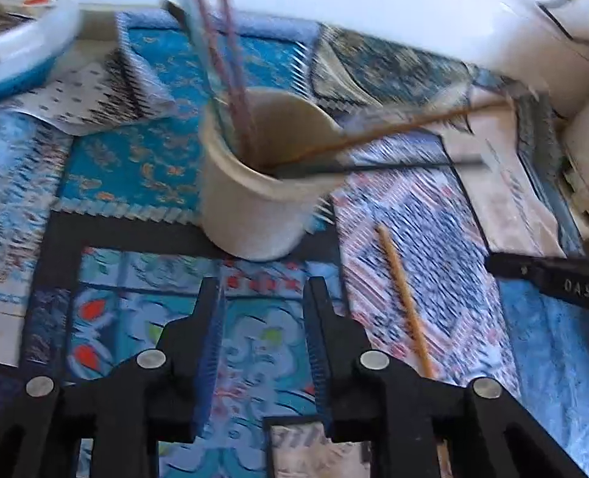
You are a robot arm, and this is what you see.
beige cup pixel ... 254,193
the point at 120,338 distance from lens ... 22.2 cm
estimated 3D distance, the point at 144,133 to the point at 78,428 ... 29.5 cm
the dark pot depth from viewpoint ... not in the image
